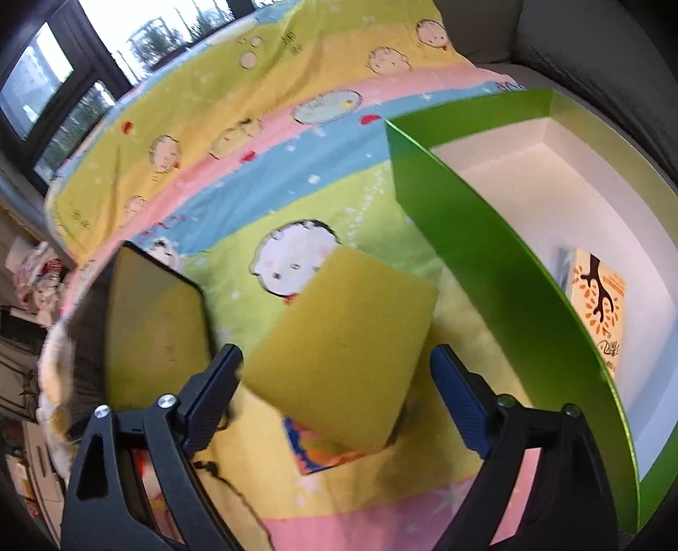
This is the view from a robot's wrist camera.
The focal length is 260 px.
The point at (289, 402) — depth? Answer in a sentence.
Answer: The camera depth at the point at (289, 402) is 91 mm.
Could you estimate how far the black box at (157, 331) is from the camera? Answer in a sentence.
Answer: The camera depth at the black box at (157, 331) is 130 mm.
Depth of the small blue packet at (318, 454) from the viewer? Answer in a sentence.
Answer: The small blue packet at (318, 454) appears at a camera distance of 105 mm.
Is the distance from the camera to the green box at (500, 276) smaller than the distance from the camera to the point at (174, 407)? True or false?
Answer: false
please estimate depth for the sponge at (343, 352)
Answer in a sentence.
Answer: The sponge at (343, 352) is at a depth of 103 mm.
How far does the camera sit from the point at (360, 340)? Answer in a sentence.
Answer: From where the picture was taken, the point at (360, 340) is about 106 mm away.
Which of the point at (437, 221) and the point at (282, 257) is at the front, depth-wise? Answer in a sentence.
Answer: Of the two, the point at (437, 221) and the point at (282, 257), the one nearest the camera is the point at (437, 221).
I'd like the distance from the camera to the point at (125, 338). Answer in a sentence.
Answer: Along the camera's viewing axis, the point at (125, 338) is 102 mm out.
